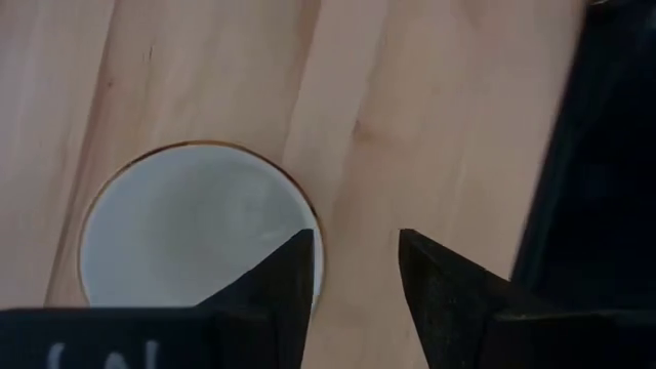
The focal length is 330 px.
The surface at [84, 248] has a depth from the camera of 11.8 cm.
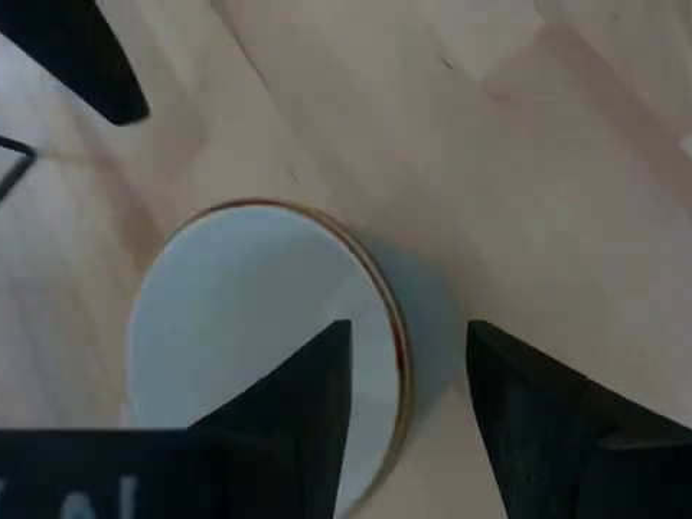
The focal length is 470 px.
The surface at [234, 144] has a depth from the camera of 28.5 cm.
